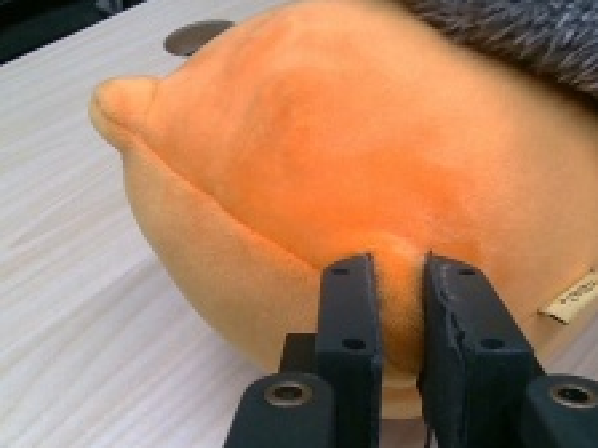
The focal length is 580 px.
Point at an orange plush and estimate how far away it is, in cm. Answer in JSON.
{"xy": [340, 137], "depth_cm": 10.0}
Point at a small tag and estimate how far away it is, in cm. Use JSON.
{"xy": [591, 286], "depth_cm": 11.3}
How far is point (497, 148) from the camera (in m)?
0.101
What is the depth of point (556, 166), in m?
0.106
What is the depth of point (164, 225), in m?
0.119
